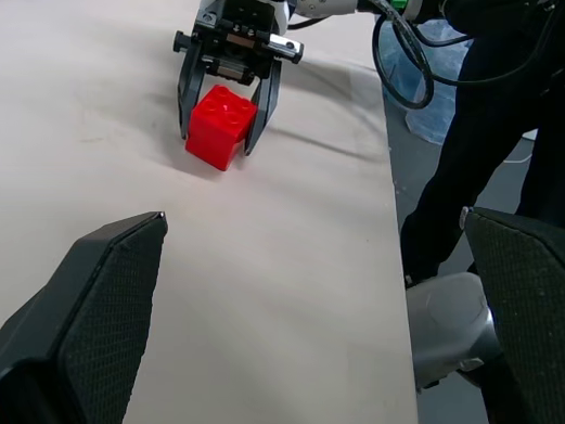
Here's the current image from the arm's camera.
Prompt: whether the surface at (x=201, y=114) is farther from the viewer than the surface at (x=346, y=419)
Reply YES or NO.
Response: YES

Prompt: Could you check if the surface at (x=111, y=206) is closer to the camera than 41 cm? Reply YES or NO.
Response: YES

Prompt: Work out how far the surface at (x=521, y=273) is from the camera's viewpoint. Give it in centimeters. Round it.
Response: 8 cm

